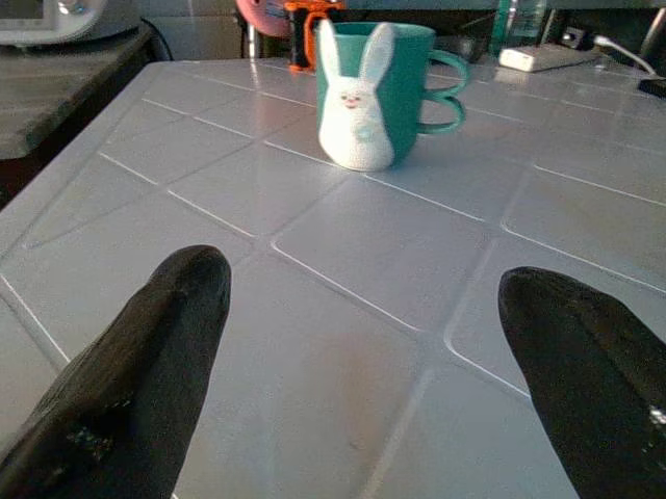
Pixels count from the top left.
Q: Which is farther out, the surface at [423, 120] or the surface at [172, 419]?
(1) the surface at [172, 419] (2) the surface at [423, 120]
A: 2
Q: Which is farther out, the surface at [635, 447] or the surface at [654, 26]?
(1) the surface at [635, 447] (2) the surface at [654, 26]
A: 2
Q: Which is farther out, the surface at [595, 382] or the surface at [384, 56]?
(1) the surface at [595, 382] (2) the surface at [384, 56]
A: 2
